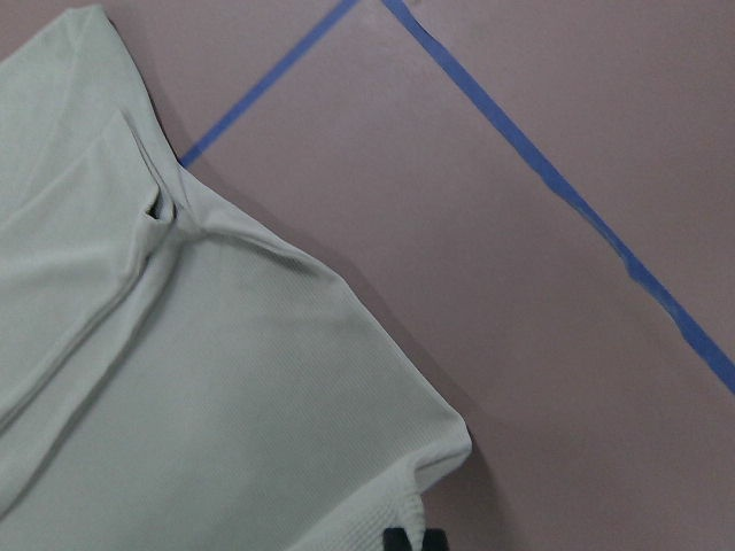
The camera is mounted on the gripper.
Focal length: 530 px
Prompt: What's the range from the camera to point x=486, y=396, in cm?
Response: 31.0 cm

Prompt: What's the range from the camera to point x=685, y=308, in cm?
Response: 28.2 cm

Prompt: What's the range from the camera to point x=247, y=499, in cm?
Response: 34.7 cm

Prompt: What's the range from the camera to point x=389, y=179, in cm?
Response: 34.6 cm

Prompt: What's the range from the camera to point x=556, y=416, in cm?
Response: 29.6 cm

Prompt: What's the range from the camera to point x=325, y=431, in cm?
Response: 33.6 cm

